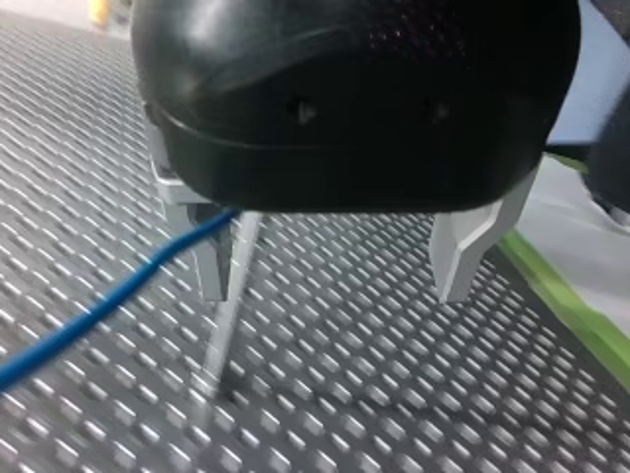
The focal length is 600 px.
> For this image, determine the depth of the post seen at (225, 320). Give it in cm.
About 24.4 centimeters.
> Do you think point (386, 408) or point (329, 290) is closer to the camera?
Point (386, 408) is closer.
> For this image, determine the depth of point (69, 168). Give it in cm.
The depth is 39.3 centimeters.
> depth check: point (390, 363) beyond point (79, 450)? Reply YES or NO.
YES
